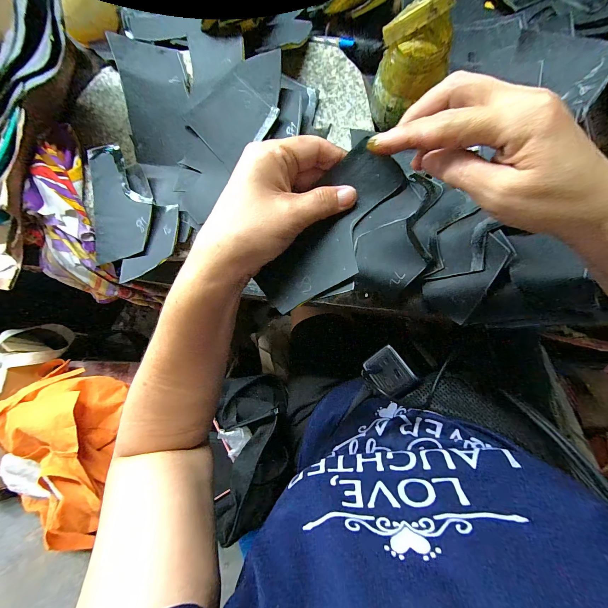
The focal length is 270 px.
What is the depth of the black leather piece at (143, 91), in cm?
32.9
